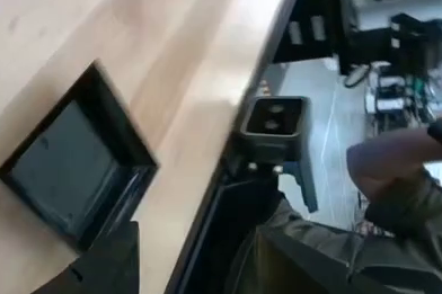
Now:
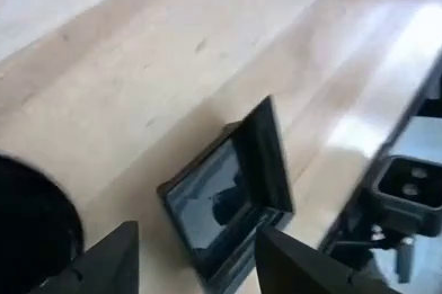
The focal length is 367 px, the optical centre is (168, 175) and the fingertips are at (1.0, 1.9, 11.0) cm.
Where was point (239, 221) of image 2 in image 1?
[106, 186]
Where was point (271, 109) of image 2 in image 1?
[100, 75]
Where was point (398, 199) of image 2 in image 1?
[264, 135]
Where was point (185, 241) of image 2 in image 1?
[43, 216]
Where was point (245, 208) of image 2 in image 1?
[110, 173]
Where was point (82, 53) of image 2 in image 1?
out of view
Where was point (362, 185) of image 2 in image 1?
[234, 130]
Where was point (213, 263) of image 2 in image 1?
[86, 230]
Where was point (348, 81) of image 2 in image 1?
[195, 36]
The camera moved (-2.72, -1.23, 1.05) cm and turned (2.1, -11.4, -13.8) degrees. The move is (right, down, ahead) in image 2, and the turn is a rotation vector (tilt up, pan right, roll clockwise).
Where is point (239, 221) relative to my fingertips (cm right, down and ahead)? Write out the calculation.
Match in image 1: (106, 186)
Lens distortion: small
Corrected for the turn = (106, 186) rotated by (-2.1, 11.4, 13.8) degrees = (176, 193)
Parallax in x = 176 - 239 = -63 px
Pixels from centre = 176 - 168 = 8 px
Depth = (focal length * move right - pixels from centre * move ahead) / parallax = (367 * (-2.72) - 8 * 1.05) / (-63) = (-998.24 - 8.4) / (-63) = -1006.64 / (-63) = 16.0 cm
Right of the camera = (x - centre x) * depth / focal length = (239 - 168) * 16.0 / 367 = 3.1 cm
Down from the camera = (y - centre y) * depth / focal length = (221 - 175) * 16.0 / 367 = 2.0 cm
Offset = (right, down, depth) - fingertips = (3.1, 2.0, 16.0) - (1.0, 1.9, 11.0) = (2.1, 0.1, 5.0) cm
Between the fingers? no
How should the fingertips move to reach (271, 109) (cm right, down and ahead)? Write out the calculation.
Match in image 1: (100, 75)
Lens distortion: small
Corrected for the turn = (100, 75) rotated by (-2.1, 11.4, 13.8) degrees = (197, 86)
Parallax in x = 197 - 271 = -74 px
Pixels from centre = 197 - 168 = 29 px
Depth = (focal length * move right - pixels from centre * move ahead) / parallax = (367 * (-2.72) - 29 * 1.05) / (-74) = (-998.24 - 30.45) / (-74) = -1028.69 / (-74) = 13.9 cm
Right of the camera = (x - centre x) * depth / focal length = (271 - 168) * 13.9 / 367 = 3.9 cm
Down from the camera = (y - centre y) * depth / focal length = (109 - 175) * 13.9 / 367 = -2.5 cm
Offset = (right, down, depth) - fingertips = (3.9, -2.5, 13.9) - (1.0, 1.9, 11.0) = (2.9, -4.4, 2.9) cm
Between the fingers? no
